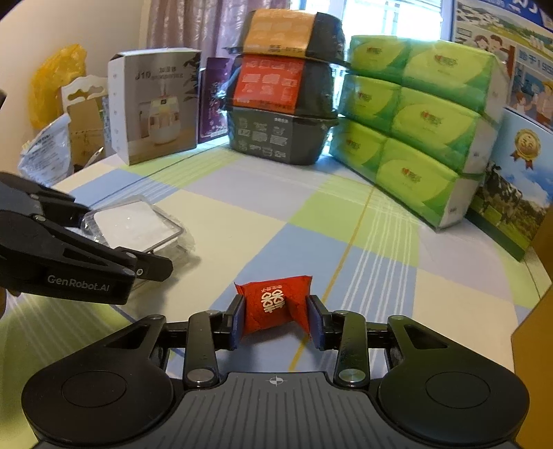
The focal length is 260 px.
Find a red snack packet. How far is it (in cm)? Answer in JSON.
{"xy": [273, 303], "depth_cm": 13.6}
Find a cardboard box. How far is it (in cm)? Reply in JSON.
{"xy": [152, 86], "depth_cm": 31.0}
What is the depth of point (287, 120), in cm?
35.3
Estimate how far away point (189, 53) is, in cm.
31.8
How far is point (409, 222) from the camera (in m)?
0.307
